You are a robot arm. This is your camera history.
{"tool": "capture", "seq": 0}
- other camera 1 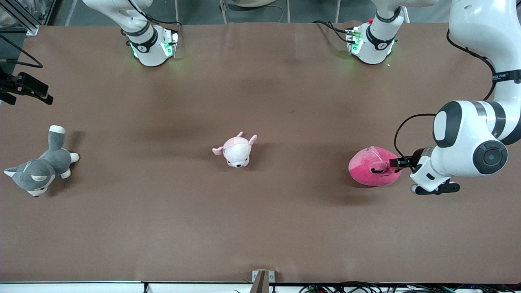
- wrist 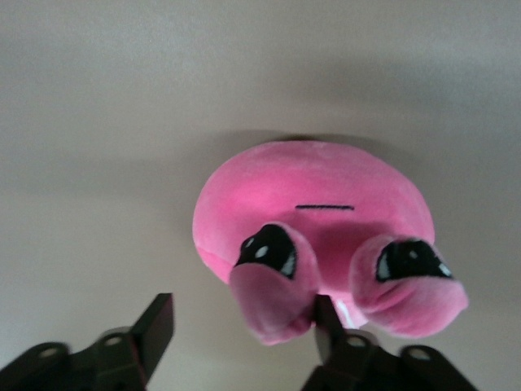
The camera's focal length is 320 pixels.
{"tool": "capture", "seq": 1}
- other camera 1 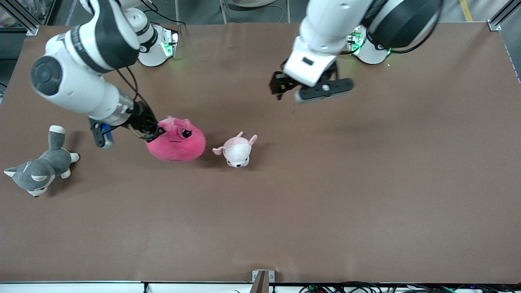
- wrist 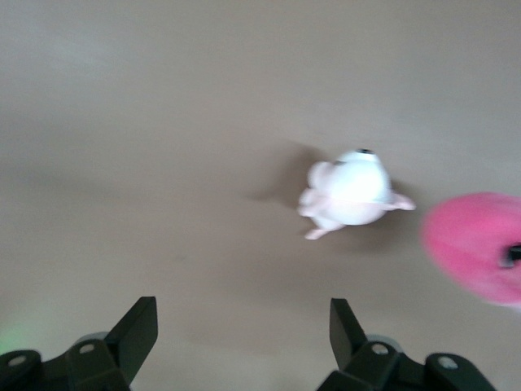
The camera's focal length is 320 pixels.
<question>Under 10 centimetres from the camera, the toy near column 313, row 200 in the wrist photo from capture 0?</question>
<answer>no</answer>
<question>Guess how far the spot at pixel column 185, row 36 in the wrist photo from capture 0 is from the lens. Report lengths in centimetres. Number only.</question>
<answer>25.6</answer>
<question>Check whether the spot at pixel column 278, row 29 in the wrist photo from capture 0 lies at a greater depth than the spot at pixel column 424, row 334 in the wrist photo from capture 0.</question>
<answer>yes</answer>
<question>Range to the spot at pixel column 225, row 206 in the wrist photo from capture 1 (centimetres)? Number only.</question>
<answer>57.2</answer>
